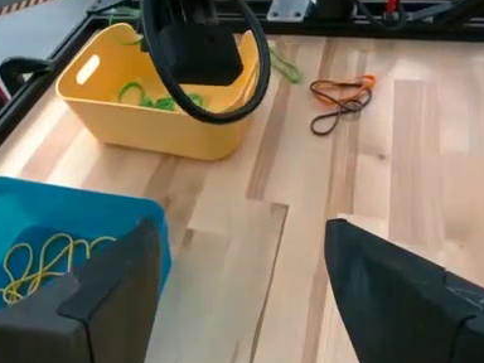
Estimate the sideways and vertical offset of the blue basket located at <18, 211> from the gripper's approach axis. Left 0.194m, down 0.120m.
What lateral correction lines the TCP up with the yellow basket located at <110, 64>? Left 0.132m.
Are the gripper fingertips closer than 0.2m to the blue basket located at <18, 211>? No.
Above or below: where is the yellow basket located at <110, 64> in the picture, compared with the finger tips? Above.
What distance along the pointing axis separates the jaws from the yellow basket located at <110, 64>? About 0.418m.
